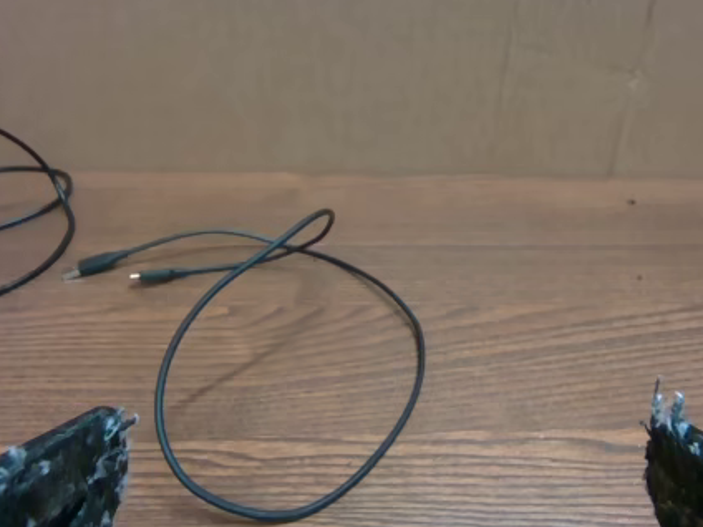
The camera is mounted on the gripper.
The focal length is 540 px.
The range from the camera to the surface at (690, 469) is 8.0 centimetres.
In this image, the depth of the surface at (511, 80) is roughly 56.7 centimetres.
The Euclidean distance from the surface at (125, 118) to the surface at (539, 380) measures 50.1 centimetres.
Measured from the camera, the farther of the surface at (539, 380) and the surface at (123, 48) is the surface at (123, 48).
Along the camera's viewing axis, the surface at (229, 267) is 45.0 centimetres out.
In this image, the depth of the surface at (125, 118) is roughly 59.4 centimetres.
